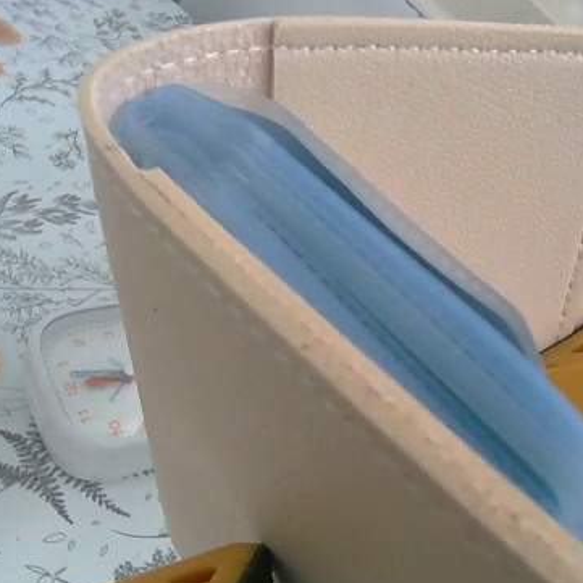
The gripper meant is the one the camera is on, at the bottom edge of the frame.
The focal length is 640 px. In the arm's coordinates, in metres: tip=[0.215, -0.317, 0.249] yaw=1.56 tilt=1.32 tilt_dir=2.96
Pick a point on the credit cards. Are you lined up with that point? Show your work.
Credit cards: pixel (378, 318)
Going straight down, the gripper lands at: (384, 571)
Error right in the image ≈ -0.022 m
Error up in the image ≈ 0.012 m
Image right, in the arm's axes = (cos(yaw), sin(yaw)) = (cos(1.56), sin(1.56)) = (0.011, 1.000)
Image up, in the arm's axes = (-sin(yaw), cos(yaw)) = (-1.000, 0.011)
Move = error right * image right + error up * image up = -0.022 * (0.011, 1.000) + 0.012 * (-1.000, 0.011) = (-0.012, -0.022) m
Target = tip + move = (0.215, -0.317) + (-0.012, -0.022) = (0.203, -0.339) m
Distance to move = sqrt((-0.012)^2 + (-0.022)^2) = 0.025 m
Lined up (within 0.02 m)? 0.025 >= 0.02, so no
